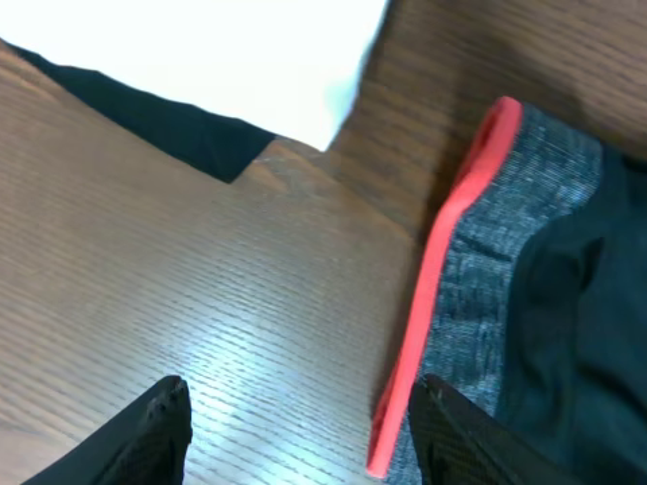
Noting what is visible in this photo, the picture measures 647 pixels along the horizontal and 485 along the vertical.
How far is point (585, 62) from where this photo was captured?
0.761ft

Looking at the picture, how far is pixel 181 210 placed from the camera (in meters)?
0.235

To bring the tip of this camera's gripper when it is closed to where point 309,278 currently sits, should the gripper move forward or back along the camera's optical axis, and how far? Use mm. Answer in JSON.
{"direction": "forward", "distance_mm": 143}

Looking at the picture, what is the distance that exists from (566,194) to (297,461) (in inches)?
7.61

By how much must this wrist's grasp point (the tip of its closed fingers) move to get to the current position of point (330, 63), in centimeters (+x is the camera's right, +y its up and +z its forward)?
(0.9, 10.4, 7.8)

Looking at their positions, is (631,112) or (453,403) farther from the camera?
(631,112)

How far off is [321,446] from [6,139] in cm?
24.5

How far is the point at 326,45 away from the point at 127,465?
0.513 ft

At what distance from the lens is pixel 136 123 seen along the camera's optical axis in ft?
0.750

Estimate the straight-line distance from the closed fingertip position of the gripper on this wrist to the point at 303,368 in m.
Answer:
0.150

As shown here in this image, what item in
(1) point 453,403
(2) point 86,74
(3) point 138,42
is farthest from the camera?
(2) point 86,74

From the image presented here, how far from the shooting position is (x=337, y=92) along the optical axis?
17.9 centimetres

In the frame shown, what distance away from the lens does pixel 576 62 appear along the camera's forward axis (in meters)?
0.232

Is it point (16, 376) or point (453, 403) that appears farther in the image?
point (16, 376)

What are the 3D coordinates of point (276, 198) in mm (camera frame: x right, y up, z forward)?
(-25, 24, 235)

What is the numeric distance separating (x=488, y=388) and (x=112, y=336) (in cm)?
20.3

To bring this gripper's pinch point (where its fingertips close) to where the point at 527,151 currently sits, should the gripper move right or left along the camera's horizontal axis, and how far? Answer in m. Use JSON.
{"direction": "right", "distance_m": 0.089}

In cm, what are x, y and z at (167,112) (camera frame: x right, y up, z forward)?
(-8.1, 6.8, 22.4)

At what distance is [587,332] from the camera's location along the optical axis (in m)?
0.239

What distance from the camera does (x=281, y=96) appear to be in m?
0.178

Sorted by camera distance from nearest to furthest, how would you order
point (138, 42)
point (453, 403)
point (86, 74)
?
point (453, 403) → point (138, 42) → point (86, 74)

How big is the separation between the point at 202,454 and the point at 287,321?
9.1 cm

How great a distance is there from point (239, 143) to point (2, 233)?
145 millimetres

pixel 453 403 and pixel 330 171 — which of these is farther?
pixel 330 171

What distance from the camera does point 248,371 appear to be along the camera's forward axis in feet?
0.789

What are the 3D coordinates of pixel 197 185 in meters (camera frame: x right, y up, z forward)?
(-0.069, 0.031, 0.234)

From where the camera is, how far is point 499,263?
21.6 cm
